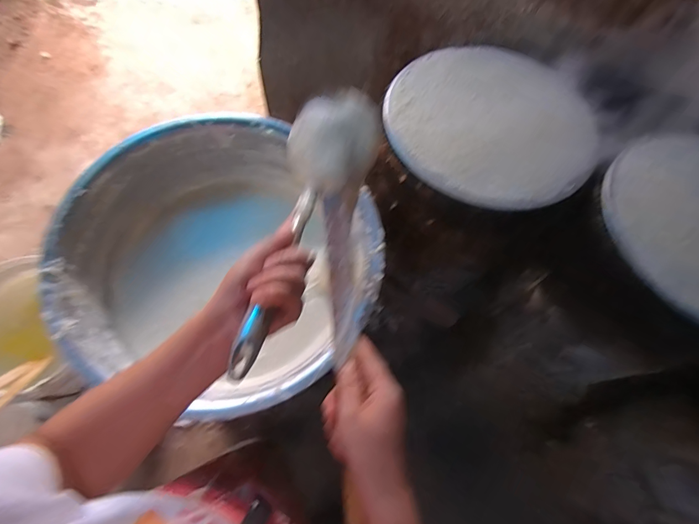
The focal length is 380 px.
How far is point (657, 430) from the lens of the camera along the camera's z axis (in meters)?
0.83

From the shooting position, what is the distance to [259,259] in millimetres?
346

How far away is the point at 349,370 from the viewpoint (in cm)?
37.6

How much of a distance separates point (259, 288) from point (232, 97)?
1.81 meters

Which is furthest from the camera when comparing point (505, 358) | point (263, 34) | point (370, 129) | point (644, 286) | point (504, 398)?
point (504, 398)

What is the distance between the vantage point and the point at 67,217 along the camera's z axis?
67.2 centimetres

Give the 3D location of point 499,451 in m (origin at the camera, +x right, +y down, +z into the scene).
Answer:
(0.520, 0.660, 1.333)

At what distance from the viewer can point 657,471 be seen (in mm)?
826

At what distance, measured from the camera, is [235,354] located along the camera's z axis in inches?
12.28

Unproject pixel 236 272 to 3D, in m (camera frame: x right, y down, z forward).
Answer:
(-0.101, 0.009, 0.344)

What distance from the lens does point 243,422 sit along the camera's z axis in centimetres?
126.6

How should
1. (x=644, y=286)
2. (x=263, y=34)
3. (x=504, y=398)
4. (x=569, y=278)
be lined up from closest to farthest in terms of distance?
(x=644, y=286), (x=569, y=278), (x=263, y=34), (x=504, y=398)

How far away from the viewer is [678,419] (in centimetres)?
78.2

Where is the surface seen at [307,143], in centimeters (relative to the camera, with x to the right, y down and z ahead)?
(-4.9, -13.7, 44.4)

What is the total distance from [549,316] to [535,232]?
184mm

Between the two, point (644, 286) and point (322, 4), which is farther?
point (322, 4)

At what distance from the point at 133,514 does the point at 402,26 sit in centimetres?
104.0

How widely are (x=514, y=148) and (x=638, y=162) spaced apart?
0.22 m

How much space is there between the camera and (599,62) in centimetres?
60.6

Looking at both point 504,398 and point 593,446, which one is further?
point 504,398

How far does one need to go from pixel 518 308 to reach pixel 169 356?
79.7 centimetres

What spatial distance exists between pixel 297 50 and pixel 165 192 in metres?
0.49

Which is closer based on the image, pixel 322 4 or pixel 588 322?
pixel 588 322
